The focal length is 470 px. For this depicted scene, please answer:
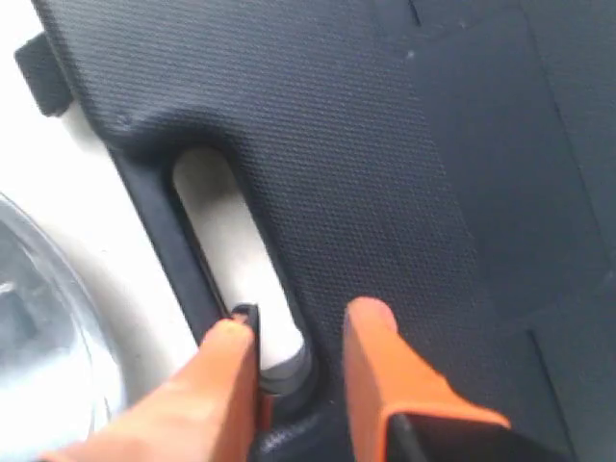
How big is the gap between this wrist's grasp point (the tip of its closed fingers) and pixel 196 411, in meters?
0.052

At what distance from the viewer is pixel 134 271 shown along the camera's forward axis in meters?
0.200

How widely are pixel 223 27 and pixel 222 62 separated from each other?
1.1 cm

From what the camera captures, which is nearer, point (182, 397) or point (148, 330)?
point (182, 397)

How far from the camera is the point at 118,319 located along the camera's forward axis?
0.200 meters

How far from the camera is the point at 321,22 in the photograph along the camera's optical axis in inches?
6.14

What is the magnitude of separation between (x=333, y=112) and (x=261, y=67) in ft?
0.090

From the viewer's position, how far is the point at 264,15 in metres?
0.153

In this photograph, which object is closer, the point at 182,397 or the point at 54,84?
the point at 182,397

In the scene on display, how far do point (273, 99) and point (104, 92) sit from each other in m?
0.052

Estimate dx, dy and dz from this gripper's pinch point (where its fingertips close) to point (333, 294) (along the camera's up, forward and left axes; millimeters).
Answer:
(4, 43, -10)

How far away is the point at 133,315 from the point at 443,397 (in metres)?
0.157

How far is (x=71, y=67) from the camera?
0.484 ft

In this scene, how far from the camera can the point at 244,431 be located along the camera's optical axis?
99mm

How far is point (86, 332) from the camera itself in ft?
0.644

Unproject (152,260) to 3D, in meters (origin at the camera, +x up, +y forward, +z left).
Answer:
(-0.020, 0.201, 0.065)

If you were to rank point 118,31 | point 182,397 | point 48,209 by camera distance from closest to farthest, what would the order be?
point 182,397
point 118,31
point 48,209

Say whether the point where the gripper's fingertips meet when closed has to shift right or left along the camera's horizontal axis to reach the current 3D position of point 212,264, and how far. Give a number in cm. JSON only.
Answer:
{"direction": "left", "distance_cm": 3.9}

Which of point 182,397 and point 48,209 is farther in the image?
point 48,209

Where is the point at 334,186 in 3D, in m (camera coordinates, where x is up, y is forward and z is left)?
(0.009, 0.160, -0.009)

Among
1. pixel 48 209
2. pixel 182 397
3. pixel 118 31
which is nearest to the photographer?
pixel 182 397

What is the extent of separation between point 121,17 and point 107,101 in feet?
0.085

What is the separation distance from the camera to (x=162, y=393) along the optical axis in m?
0.076

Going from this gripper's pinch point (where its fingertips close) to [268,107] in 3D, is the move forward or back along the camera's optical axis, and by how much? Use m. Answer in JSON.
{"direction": "forward", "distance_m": 0.035}

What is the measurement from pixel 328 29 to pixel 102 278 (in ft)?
0.442

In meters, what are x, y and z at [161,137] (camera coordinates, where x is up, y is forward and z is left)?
(0.024, 0.153, 0.047)

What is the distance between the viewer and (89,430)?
199mm
